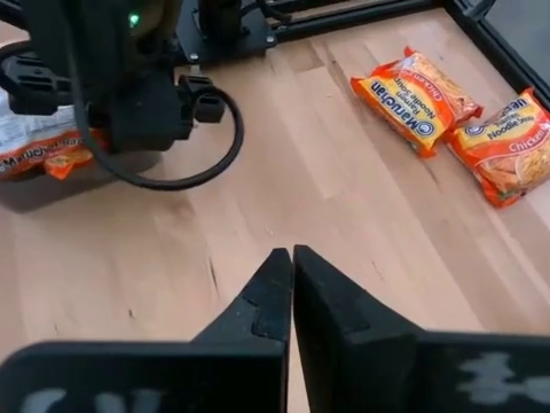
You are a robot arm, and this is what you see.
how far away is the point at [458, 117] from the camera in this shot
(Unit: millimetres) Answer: 469 mm, roughly.
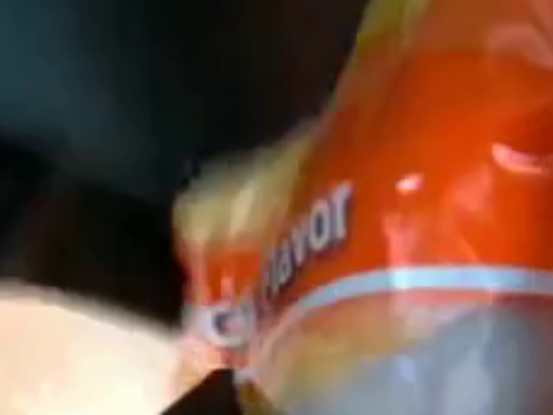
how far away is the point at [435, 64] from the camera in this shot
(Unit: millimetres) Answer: 76 mm, roughly.
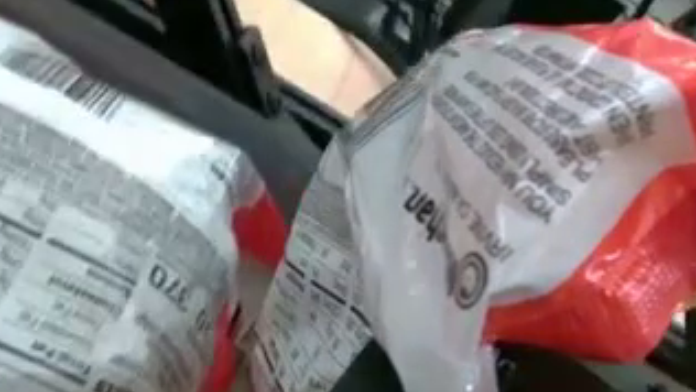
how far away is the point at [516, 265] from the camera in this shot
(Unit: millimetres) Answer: 83 mm, roughly.
